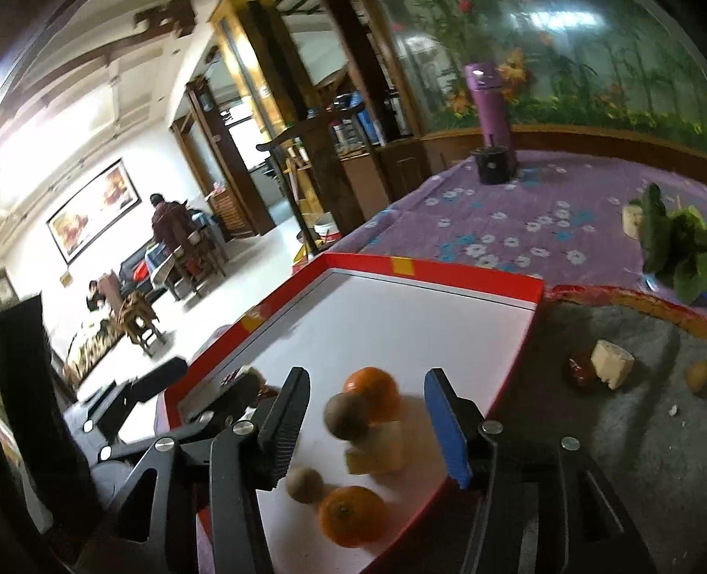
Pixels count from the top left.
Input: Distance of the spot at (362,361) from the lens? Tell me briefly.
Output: It's roughly 0.209 m from the lens.
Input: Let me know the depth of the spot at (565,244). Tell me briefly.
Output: The camera is 0.234 m from the spot at (565,244).
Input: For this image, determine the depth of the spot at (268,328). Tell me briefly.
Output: 0.300 m, roughly.
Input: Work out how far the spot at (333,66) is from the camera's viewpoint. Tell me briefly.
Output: Around 4.184 m.
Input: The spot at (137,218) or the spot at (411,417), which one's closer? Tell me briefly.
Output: The spot at (411,417) is in front.
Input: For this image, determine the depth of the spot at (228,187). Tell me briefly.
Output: 3.488 m, roughly.
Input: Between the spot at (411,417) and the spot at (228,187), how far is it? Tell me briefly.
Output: The distance is about 4.064 m.
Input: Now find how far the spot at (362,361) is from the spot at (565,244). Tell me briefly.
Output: Close to 0.245 m.
